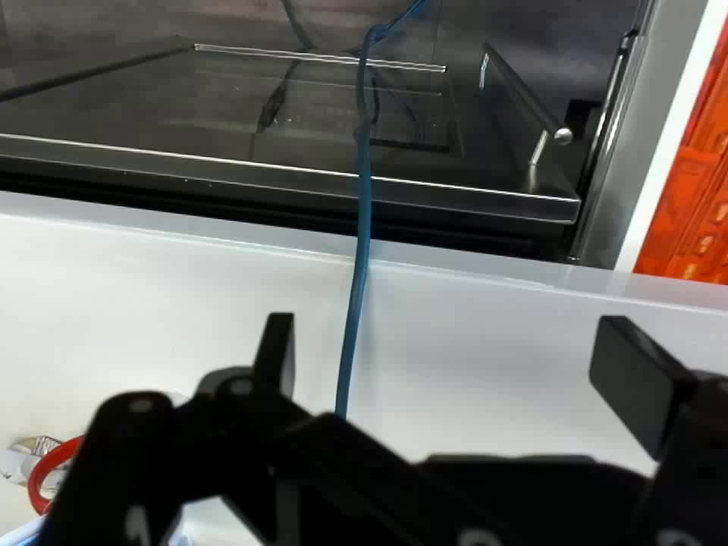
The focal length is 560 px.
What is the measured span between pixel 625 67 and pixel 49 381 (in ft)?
1.706

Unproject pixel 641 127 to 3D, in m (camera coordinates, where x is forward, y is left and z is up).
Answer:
(0.403, -0.196, 0.103)

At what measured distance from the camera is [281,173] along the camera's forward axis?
417mm

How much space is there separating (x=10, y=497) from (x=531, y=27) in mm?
712

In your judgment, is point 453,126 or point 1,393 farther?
point 453,126

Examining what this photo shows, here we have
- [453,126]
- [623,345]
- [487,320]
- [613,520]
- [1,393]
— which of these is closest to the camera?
[613,520]

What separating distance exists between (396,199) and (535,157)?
0.124 meters

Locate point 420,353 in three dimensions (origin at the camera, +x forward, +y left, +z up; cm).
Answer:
(39.8, -4.0, -5.7)

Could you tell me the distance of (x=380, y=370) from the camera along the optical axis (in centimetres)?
40.8

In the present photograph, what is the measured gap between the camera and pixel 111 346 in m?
0.431

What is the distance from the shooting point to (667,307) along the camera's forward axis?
36.4 cm

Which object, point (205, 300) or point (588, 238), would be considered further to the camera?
point (588, 238)

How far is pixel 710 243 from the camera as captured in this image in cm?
44.7

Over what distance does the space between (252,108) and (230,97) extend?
0.033 meters

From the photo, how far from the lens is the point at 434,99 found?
626mm

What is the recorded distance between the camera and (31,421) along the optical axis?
0.482 meters

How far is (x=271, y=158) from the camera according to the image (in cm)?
43.7

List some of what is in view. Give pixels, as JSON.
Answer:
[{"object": "smooth blue-green cable", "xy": [356, 304]}]
